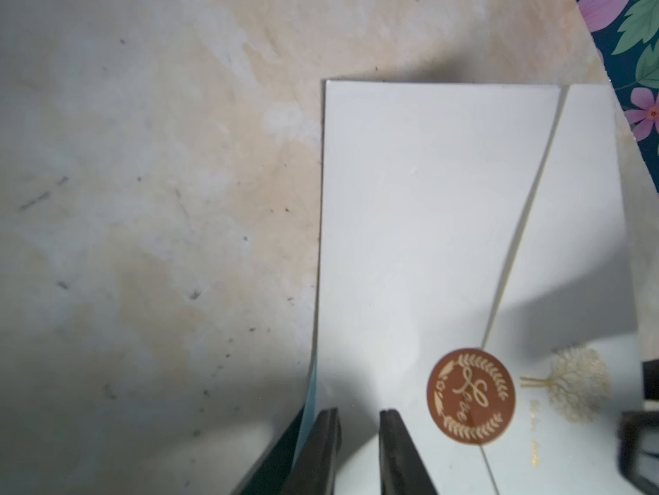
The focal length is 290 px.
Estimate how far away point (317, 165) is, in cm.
10.8
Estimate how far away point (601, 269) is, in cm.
12.4
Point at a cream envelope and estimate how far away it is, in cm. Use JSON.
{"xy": [432, 152], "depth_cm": 12.1}
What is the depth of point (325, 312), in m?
0.105
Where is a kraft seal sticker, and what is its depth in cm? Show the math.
Pixel: (470, 382)
Endpoints: (427, 391), (515, 400)
Size in pixels = √((515 - 427)² + (400 - 391)²) = 88 px
Real size ≈ 3.6 cm
Distance = focal length · real size / size in pixels = 290 · 3.6 / 88 = 11.9 cm
